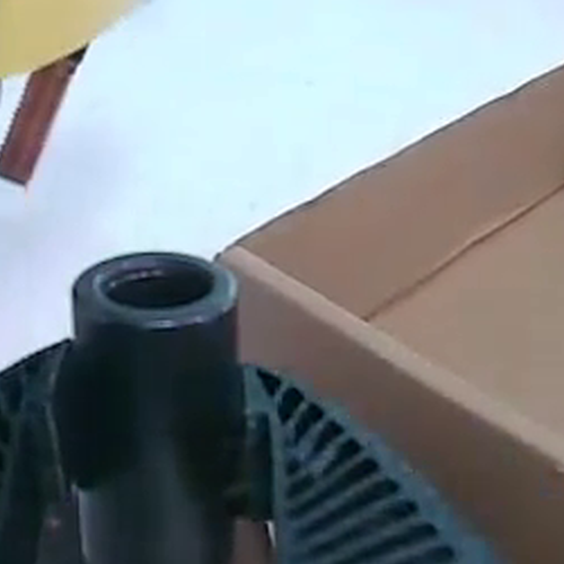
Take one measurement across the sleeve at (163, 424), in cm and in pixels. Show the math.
True span ~ 2.2 cm
Edge pixels: (53, 428), (247, 421)
Span in pixels = sqrt((247 - 53)**2 + (428 - 421)**2) = 194 px
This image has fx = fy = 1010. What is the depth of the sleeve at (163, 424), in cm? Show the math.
Distance = focal length * true span / span in pixels = 1010 * 2.2 / 194 = 11.5 cm
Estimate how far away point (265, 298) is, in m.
0.19
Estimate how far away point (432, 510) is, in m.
0.09
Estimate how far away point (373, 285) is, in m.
0.23
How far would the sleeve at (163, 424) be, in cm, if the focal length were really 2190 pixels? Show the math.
Distance = focal length * true span / span in pixels = 2190 * 2.2 / 194 = 24.8 cm
